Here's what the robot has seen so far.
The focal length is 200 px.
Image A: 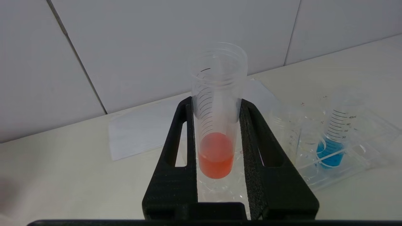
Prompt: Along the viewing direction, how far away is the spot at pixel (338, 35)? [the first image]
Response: I'd estimate 47.6 centimeters.

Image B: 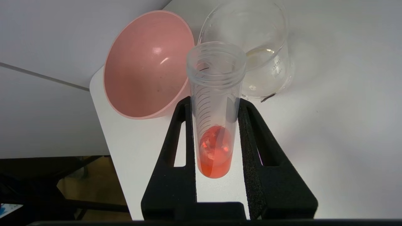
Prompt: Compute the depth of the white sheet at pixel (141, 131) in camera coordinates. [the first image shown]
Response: 34.8 centimeters or so.

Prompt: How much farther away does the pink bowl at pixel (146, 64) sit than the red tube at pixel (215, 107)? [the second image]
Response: It's 21.7 centimeters farther away.

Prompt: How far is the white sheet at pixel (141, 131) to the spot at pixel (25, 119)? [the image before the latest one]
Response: I get 19.4 centimeters.

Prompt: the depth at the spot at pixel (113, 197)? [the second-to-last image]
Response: 26.9 centimeters.

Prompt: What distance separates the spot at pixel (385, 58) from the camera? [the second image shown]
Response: It's about 22.0 centimeters away.

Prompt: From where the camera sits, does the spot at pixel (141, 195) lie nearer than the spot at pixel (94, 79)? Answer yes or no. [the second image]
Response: yes

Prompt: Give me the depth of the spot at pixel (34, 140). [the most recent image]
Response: The spot at pixel (34, 140) sits about 55.5 centimeters away.

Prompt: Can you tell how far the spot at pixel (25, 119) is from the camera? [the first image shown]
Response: Depth: 33.5 centimeters.

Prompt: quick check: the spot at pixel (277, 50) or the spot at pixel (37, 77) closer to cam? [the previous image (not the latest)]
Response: That's the spot at pixel (37, 77).

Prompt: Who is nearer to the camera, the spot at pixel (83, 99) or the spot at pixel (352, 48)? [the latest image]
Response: The spot at pixel (352, 48) is nearer.

